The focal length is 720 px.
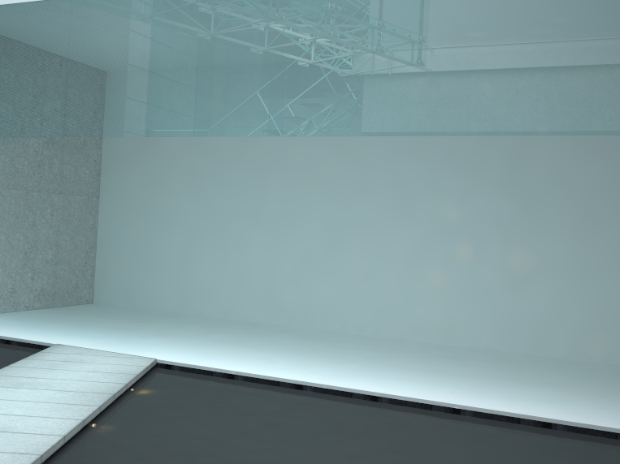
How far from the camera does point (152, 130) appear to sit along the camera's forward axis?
201 inches

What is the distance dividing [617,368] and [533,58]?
9.69 feet

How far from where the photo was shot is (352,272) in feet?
22.8

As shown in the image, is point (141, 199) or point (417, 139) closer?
point (417, 139)

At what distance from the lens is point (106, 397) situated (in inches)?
152

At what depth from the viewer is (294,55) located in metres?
4.69

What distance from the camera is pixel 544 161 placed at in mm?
6290

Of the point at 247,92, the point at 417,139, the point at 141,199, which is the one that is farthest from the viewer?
the point at 141,199

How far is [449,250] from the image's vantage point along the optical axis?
21.6 feet

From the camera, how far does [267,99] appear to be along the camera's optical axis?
4.76 m

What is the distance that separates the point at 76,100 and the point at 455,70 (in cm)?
284

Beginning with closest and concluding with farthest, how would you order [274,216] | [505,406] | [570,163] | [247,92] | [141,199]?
[505,406] → [247,92] → [570,163] → [274,216] → [141,199]

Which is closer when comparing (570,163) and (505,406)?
(505,406)

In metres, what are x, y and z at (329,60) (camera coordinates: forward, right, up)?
(4.60, 0.12, 1.10)

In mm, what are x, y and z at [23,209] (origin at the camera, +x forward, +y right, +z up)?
(7034, -2844, 221)

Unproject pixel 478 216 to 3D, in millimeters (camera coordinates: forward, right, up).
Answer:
(6492, 1499, 135)

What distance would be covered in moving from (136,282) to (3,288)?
1.47 metres

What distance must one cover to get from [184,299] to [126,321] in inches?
36.6

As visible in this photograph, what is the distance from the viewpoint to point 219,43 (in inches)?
193

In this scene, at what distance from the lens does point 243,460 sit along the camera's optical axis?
3.16 m

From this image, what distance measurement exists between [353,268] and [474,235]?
3.89ft

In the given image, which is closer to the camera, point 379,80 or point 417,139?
point 379,80

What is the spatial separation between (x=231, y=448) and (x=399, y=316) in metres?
3.65
